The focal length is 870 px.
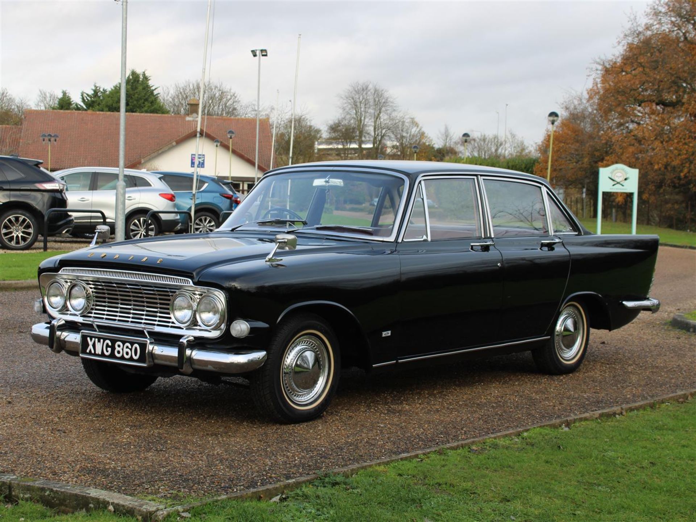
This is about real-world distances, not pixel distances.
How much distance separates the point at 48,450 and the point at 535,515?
8.97 feet

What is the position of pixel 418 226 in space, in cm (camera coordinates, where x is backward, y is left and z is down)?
(-662, -53, -26)

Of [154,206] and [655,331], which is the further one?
[154,206]

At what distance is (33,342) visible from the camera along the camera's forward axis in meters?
8.49

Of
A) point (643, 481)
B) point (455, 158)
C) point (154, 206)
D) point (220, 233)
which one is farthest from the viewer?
point (455, 158)

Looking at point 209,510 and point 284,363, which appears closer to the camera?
point 209,510

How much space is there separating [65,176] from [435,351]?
15.4 metres

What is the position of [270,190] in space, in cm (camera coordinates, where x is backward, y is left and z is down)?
(-729, 65, -59)

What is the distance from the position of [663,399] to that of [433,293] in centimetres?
205

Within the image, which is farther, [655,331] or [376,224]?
[655,331]

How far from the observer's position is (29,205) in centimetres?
1702

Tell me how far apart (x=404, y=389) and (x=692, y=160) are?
134 feet

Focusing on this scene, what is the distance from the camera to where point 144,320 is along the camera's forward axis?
218 inches

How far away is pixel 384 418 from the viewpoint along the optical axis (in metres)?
6.03

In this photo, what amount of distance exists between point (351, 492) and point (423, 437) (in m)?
1.29

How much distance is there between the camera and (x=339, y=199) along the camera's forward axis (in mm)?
6746

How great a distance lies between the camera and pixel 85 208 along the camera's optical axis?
66.9 feet

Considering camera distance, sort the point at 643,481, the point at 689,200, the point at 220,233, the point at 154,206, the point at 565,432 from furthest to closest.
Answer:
the point at 689,200, the point at 154,206, the point at 220,233, the point at 565,432, the point at 643,481

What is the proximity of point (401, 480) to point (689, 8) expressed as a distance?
44.9 metres

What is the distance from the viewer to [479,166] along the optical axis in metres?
7.78

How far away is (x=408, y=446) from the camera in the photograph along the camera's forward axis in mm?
5312

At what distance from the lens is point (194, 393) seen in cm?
668

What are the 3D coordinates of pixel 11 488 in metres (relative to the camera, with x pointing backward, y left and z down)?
(-4.27, 1.64, 1.11)
